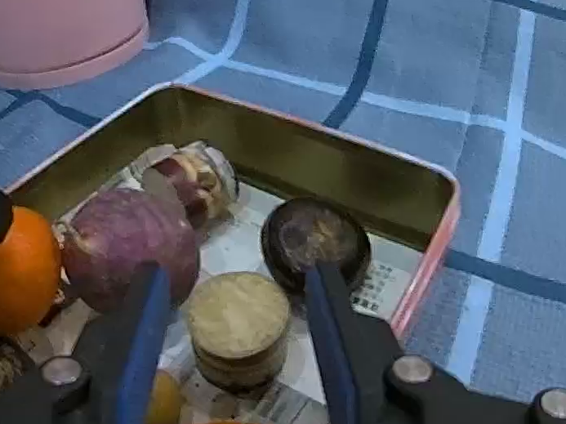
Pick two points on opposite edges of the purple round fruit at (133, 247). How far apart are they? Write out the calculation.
Physical size ≈ 4.7 cm
Opposite edges: (62, 256), (196, 240)
Apparent size = sqrt((196 - 62)^2 + (256 - 240)^2) = 135 px
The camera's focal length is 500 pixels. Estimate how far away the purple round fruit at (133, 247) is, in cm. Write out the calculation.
Distance from the camera = focal length * physical size / apparent size = 500 * 4.7 / 135 = 17.4 cm
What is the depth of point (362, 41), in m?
0.328
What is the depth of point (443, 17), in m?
0.310
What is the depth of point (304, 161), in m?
0.218
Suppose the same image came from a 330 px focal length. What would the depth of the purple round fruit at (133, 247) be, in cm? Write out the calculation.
Distance from the camera = focal length * physical size / apparent size = 330 * 4.7 / 135 = 11.5 cm
